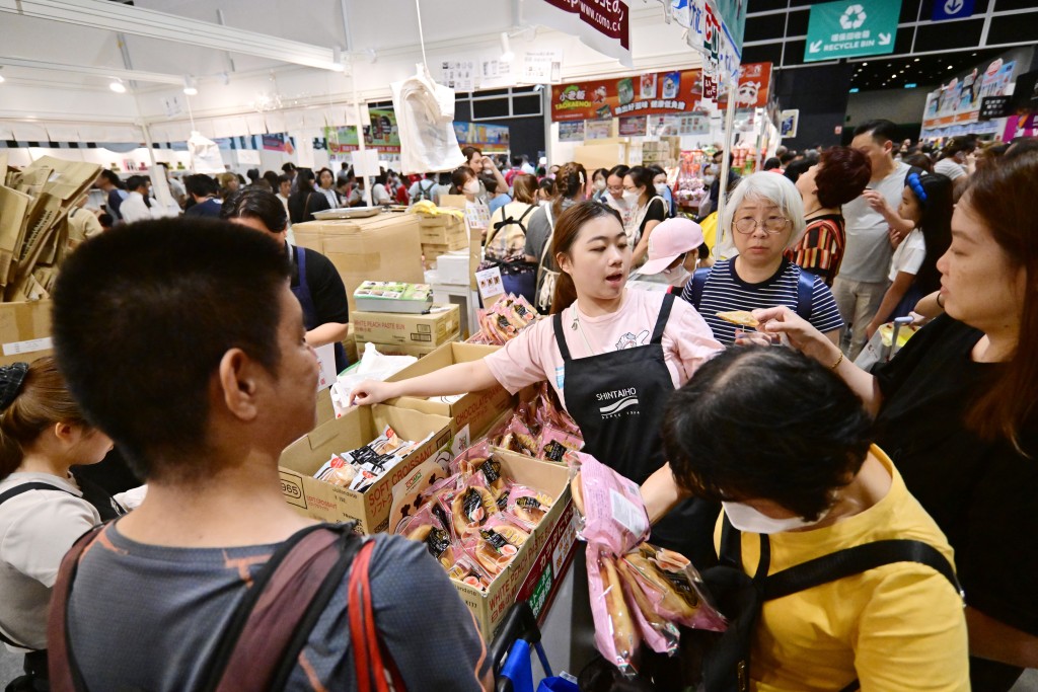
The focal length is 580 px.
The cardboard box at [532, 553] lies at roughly 110 centimeters from the camera.
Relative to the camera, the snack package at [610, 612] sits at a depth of 91 centimeters.
